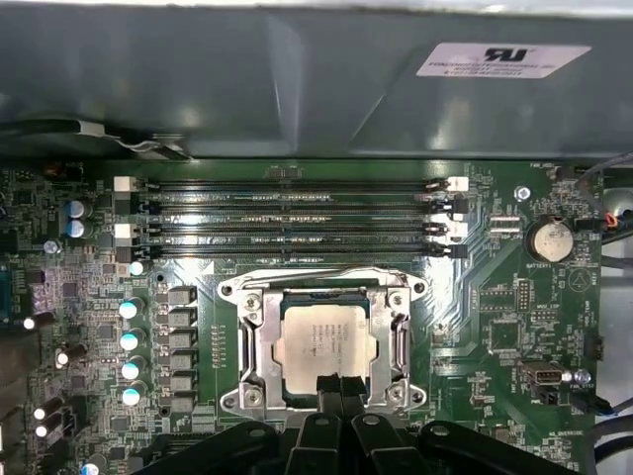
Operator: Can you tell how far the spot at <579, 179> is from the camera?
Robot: It's about 19.7 centimeters away.
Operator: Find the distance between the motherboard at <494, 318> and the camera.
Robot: 20.0 centimeters, roughly.
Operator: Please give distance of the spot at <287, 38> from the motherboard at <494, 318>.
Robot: My estimate is 17.6 centimeters.
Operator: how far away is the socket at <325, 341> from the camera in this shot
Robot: The camera is 18.8 centimeters from the socket at <325, 341>.
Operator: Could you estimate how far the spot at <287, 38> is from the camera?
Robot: Roughly 7.5 centimeters from the viewpoint.
